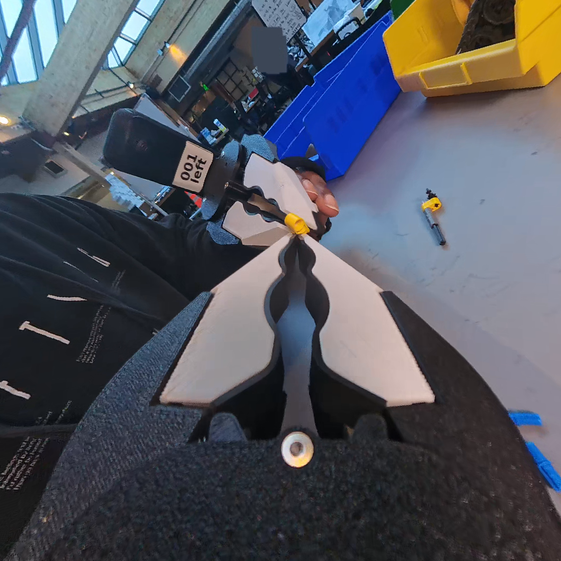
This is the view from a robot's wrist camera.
I'm checking: the point at (303, 395) further than 10 cm from the camera? Yes or no?
yes
Could you tell me how far apart the point at (518, 305) and the point at (491, 392) really are?
around 11.9 cm
If I'm looking through this camera, how far away is the point at (387, 320)?
around 8.3 cm
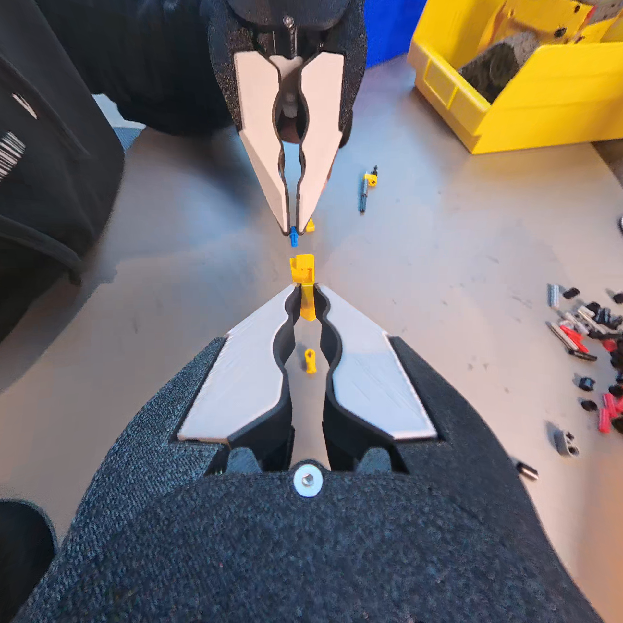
I'm checking: the point at (566, 259) further than 60 cm from the camera? Yes or no?
no
Could you tell me how far apart the point at (126, 561) and the point at (539, 111) really are?
around 45.2 cm
If I'm looking through this camera, how far away is the point at (220, 160)?
around 30.5 cm
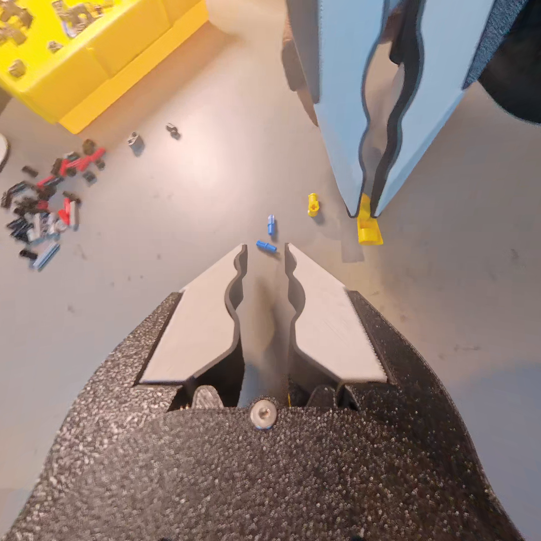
I'm checking: the point at (76, 67) further than 40 cm from the camera? Yes or no?
no
Could you tell me how far apart the point at (85, 67) and the point at (345, 56) really are?
around 21.0 cm
If I'm looking through this camera, how far away is the point at (85, 67)?
around 18.1 cm
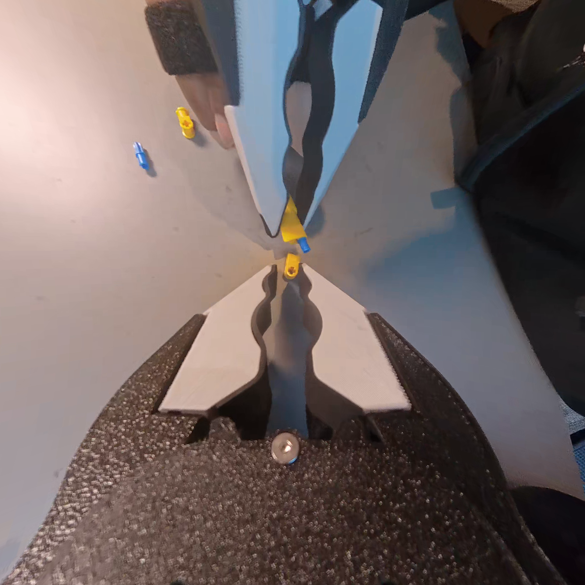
I'm checking: the point at (292, 149) further than 9 cm from the camera? Yes or no?
yes
Could you tell me how far apart the point at (165, 224) and the point at (61, 96) really are?
around 9.8 cm
If I'm looking through this camera, how far away is the point at (170, 84)?
around 16.1 cm
